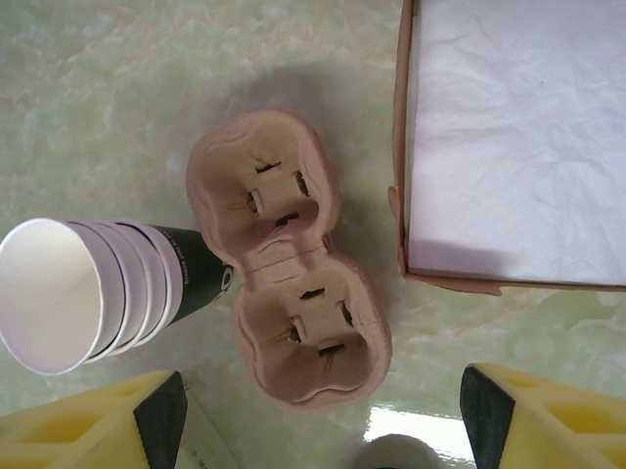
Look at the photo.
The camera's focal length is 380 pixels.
### Which is the far one, point [291, 84] or point [166, 273]?
A) point [166, 273]
B) point [291, 84]
B

### Point [40, 444] — depth?
A) 1.4 inches
B) 0.5 inches
C) 0.8 inches
D) 2.4 inches
D

### Is point [61, 57] less than 10 inches from the camera?
A) No
B) Yes
A

### In this image, is point [319, 376] over 5 inches away from the camera?
A) No
B) Yes
B

### From where this photo was taken, how far away is point [411, 360]?
A) 25.5 inches
B) 11.9 inches
B

### What's the depth of point [239, 127] in this frame?
A) 10.7 inches
B) 20.4 inches
A

### How far is point [239, 127] away from point [411, 360]?
A) 8.8 inches
B) 5.3 inches
C) 14.6 inches
D) 24.2 inches
A

### What is the Euclidean distance between point [291, 84] and point [61, 57]?
A) 11.1 inches
B) 7.7 inches
A

